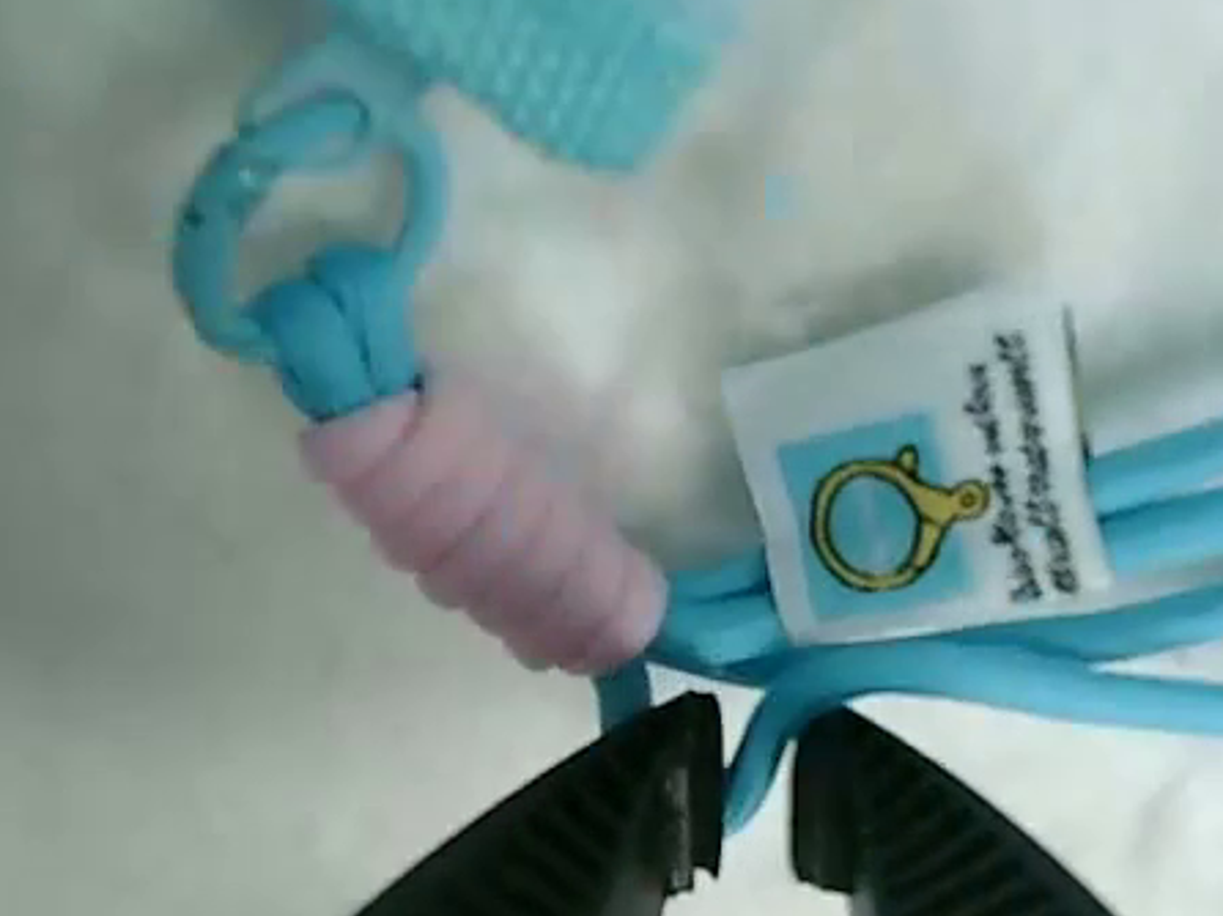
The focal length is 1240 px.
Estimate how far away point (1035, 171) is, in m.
0.123
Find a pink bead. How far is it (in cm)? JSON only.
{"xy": [478, 552], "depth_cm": 13.8}
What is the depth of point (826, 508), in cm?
14.4
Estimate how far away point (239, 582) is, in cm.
16.3
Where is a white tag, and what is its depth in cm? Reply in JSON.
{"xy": [917, 475], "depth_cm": 14.0}
